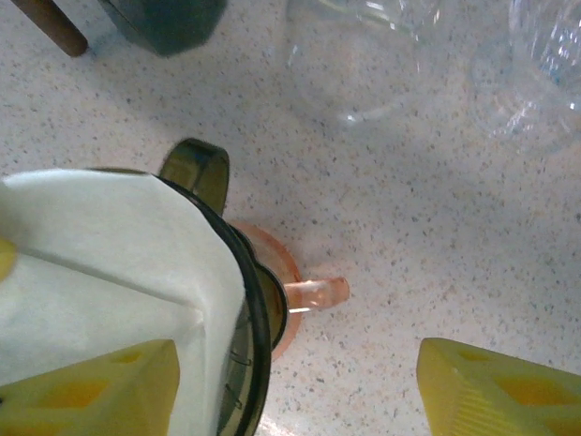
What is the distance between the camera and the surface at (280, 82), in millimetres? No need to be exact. 282 millimeters
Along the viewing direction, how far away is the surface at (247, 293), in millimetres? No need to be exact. 99 millimeters
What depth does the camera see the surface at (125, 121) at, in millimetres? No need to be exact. 291 millimeters
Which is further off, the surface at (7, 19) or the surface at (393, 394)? The surface at (7, 19)
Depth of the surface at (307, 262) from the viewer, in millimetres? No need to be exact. 264 millimeters
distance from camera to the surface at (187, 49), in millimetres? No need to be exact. 292 millimeters
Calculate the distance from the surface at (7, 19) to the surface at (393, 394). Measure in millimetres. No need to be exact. 429 millimeters
